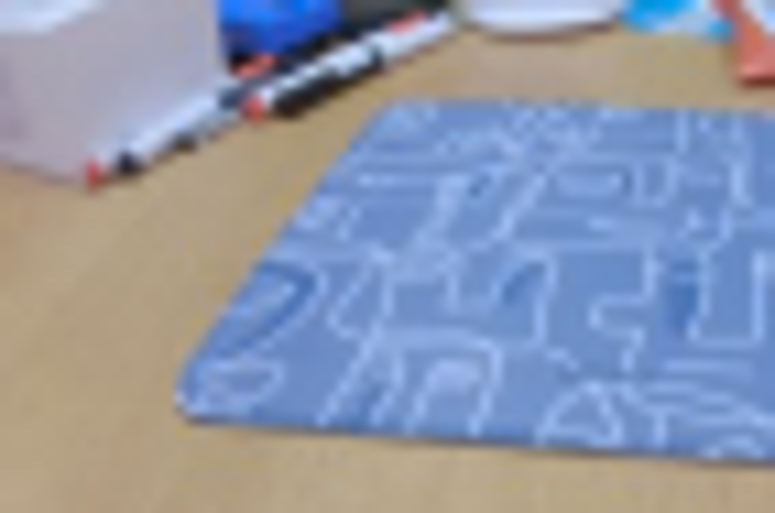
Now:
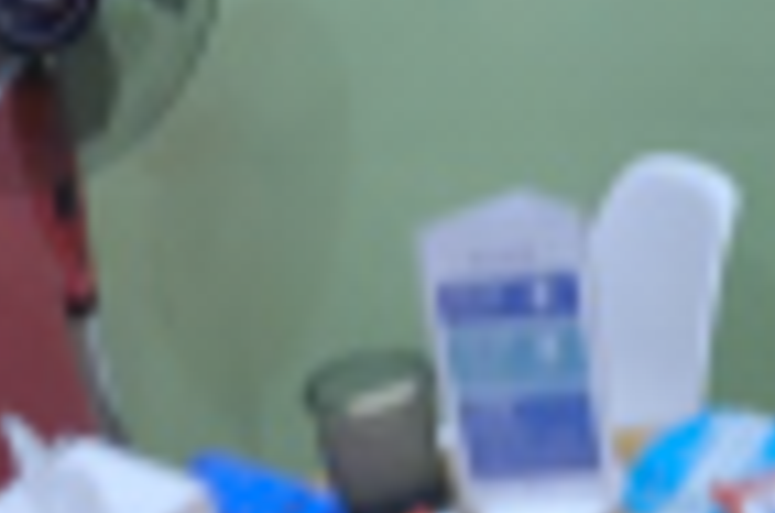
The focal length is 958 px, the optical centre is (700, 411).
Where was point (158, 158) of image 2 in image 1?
out of view
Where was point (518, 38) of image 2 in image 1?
out of view
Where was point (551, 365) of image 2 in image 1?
out of view
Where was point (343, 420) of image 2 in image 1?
out of view
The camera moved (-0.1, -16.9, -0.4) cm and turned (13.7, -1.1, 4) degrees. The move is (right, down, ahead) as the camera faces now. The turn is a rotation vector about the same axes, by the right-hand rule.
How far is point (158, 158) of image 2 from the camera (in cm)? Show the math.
Same point in image 1: out of view, so can't triangulate
Depth by eye ≈ 130.1 cm
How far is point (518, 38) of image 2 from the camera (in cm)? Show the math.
Same point in image 1: out of view, so can't triangulate
Depth by eye ≈ 121.7 cm
